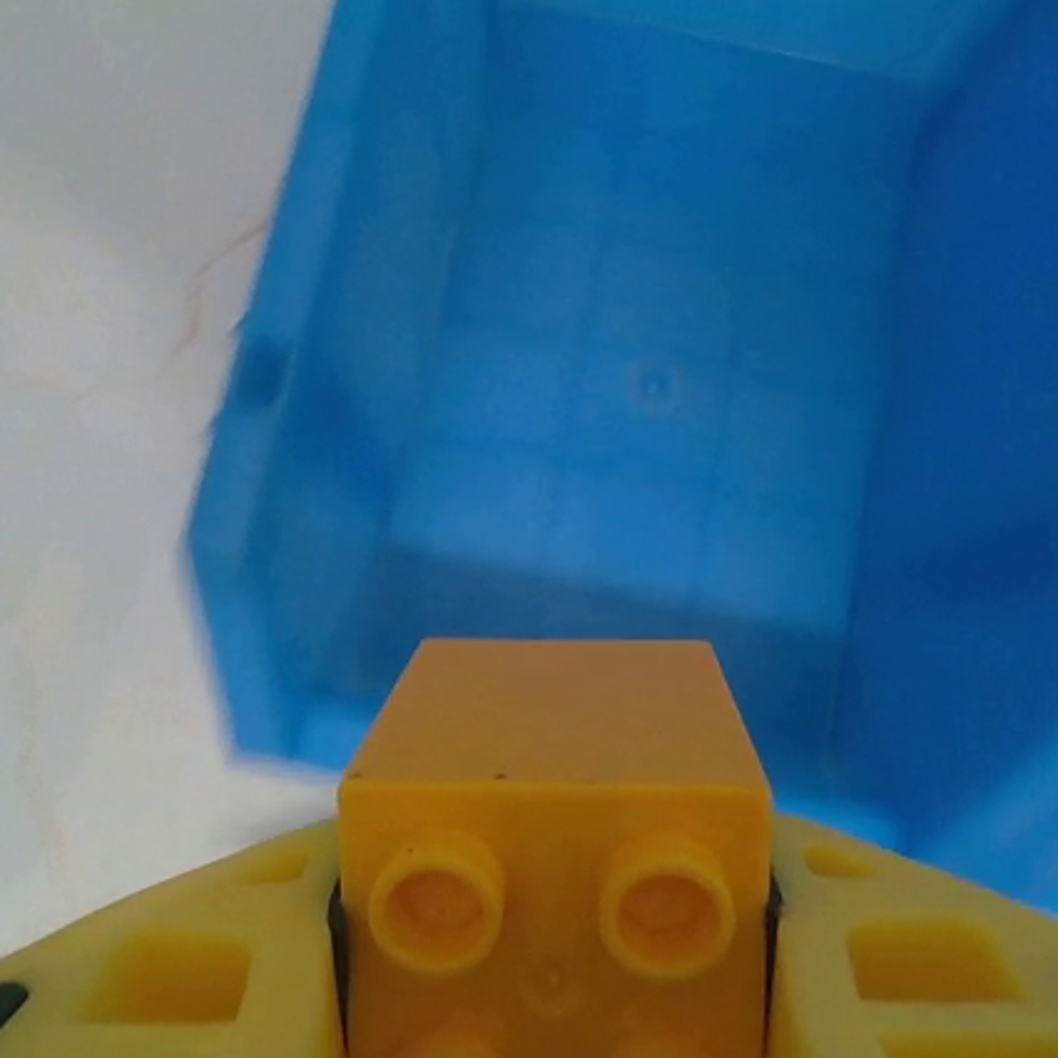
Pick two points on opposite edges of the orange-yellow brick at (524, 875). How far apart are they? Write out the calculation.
Real size ≈ 3.0 cm
Edge pixels: (342, 875), (767, 875)
Size in the image = 767 - 342 = 425 px
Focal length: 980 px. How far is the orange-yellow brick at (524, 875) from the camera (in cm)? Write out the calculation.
Distance = focal length * real size / size in the image = 980 * 3.0 / 425 = 6.9 cm
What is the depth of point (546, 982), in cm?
6.8
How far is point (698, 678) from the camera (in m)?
0.090
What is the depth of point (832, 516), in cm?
26.5
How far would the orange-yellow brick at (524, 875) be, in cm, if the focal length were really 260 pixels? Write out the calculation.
Distance = focal length * real size / size in the image = 260 * 3.0 / 425 = 1.8 cm
